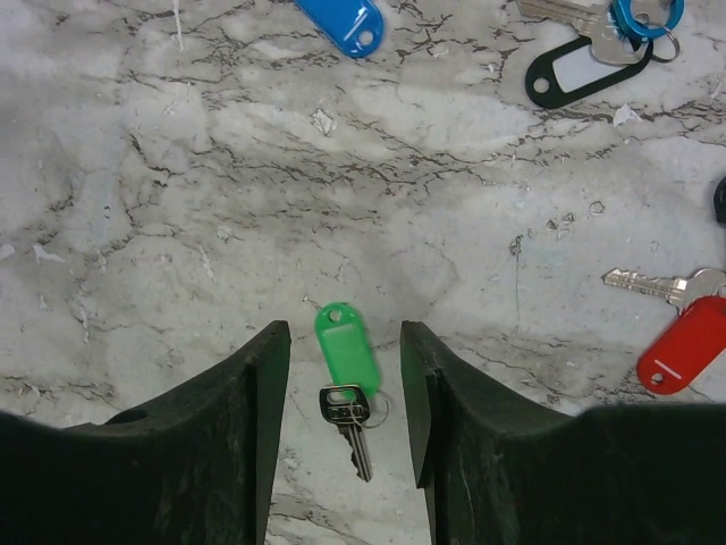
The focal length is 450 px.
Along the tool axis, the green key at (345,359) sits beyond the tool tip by 0.9 inches.
